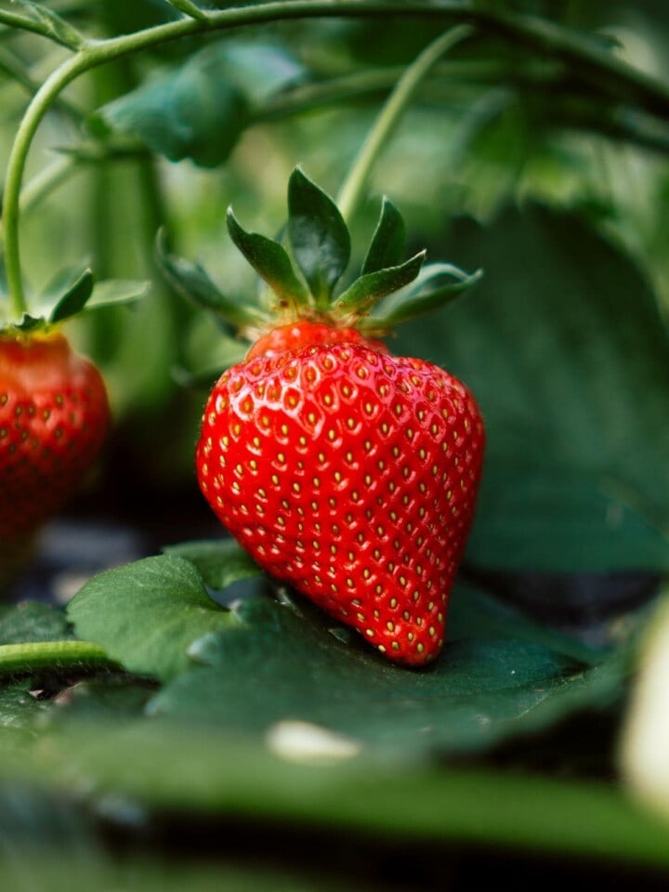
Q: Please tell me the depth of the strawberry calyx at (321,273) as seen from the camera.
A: Around 17.0 cm
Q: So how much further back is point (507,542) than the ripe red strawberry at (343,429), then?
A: Around 5.5 cm
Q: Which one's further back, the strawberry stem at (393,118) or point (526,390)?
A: Point (526,390)
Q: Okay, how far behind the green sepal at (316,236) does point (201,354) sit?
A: Around 6.2 cm
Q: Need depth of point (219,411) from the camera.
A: Around 16.3 cm
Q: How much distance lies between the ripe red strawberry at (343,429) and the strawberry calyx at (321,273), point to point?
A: Around 2.3 cm
